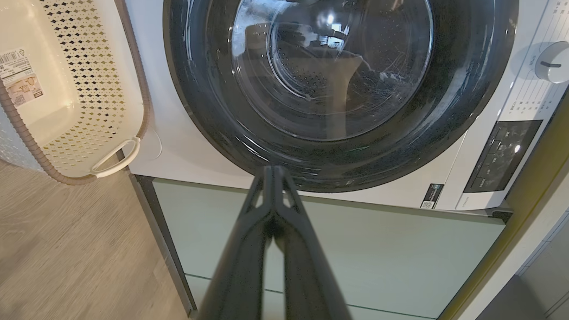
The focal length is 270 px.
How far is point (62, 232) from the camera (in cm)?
50.9
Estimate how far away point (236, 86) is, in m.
0.455
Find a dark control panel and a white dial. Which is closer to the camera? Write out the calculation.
Dark control panel: at (502, 154), depth ≈ 43.0 cm
White dial: at (558, 61), depth ≈ 33.9 cm
Compare the depths: 33.9 < 43.0
Closer to the camera: white dial
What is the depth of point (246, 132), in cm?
47.6
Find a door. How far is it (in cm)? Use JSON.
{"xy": [339, 54], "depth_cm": 41.8}
